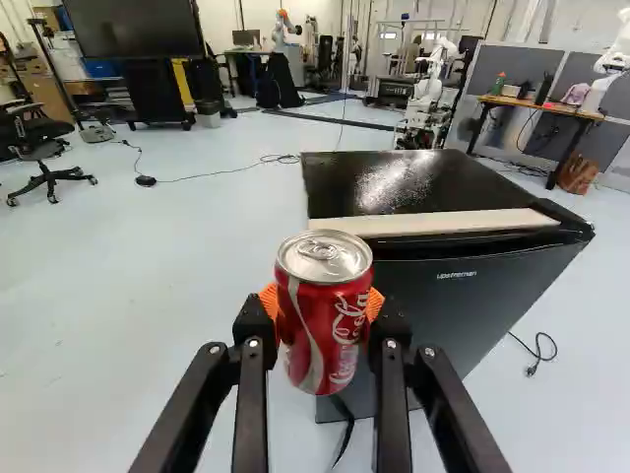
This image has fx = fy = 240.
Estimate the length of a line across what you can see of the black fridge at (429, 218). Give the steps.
Physical span ≈ 54.5 cm
Edge pixels: (358, 152), (528, 309)
Span in pixels = √((528 − 358)² + (309 − 152)²) = 231 px
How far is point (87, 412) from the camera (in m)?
0.794
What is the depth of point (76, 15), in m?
2.628
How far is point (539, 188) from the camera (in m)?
2.420
